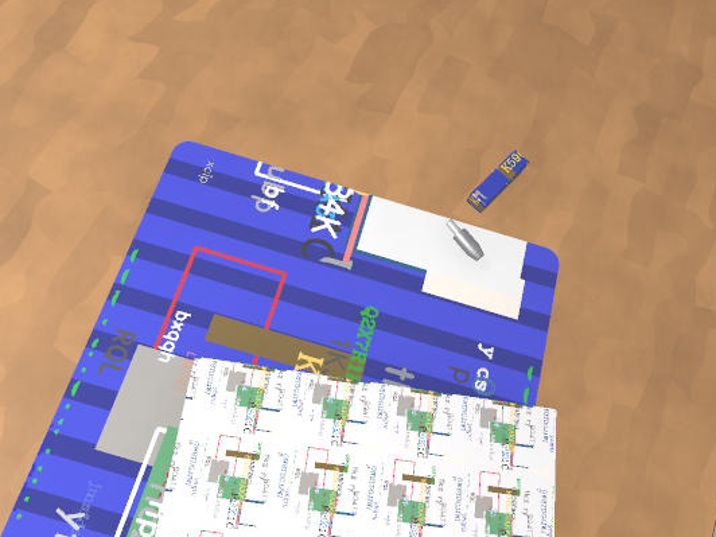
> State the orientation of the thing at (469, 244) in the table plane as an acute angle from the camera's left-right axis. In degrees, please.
about 51 deg
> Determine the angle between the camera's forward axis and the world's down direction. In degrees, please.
about 21 deg
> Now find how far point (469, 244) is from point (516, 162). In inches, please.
about 2.9 in
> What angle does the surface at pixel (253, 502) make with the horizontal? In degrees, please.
about 0 deg
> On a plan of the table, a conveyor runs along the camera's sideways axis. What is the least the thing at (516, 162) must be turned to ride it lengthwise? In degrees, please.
about 47 deg
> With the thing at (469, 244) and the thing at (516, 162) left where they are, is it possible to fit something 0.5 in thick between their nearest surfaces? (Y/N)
Y
